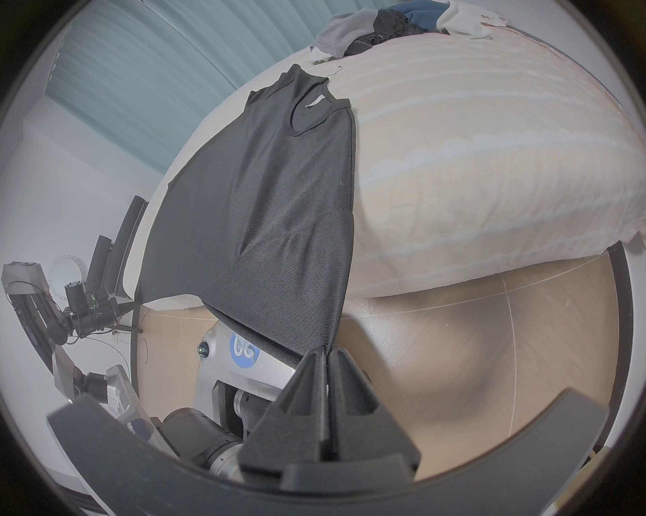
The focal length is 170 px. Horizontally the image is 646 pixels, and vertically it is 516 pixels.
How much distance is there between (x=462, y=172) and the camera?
9.6cm

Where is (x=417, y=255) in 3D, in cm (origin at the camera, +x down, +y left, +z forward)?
(-0.3, -8.6, 14.6)

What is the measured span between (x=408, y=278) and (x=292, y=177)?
0.541 feet

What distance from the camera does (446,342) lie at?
35.9 centimetres

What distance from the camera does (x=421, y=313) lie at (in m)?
0.423

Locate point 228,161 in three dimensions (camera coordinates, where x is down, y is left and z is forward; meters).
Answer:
(-0.162, 0.158, 0.246)

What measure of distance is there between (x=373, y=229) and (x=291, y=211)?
0.070m

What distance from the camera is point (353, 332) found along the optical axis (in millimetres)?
480

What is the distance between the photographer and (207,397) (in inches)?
13.21

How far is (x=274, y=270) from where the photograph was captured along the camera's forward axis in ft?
0.455

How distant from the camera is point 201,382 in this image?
0.359 m

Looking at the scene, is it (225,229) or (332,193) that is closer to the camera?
(332,193)

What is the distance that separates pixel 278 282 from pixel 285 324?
0.033m

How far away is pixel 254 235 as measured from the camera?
0.161 metres

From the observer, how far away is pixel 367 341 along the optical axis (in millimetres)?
454

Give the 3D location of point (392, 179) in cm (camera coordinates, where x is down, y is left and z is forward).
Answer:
(-5.8, -5.1, 11.6)

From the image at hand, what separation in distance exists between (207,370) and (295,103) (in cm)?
60.2

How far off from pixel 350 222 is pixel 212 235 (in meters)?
0.182

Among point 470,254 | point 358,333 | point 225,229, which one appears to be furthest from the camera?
point 358,333

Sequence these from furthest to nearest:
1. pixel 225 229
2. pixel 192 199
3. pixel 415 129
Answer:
pixel 192 199 → pixel 225 229 → pixel 415 129

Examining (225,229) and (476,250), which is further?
(225,229)

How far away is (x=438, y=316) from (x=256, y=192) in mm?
494

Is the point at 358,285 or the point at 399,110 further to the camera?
the point at 358,285
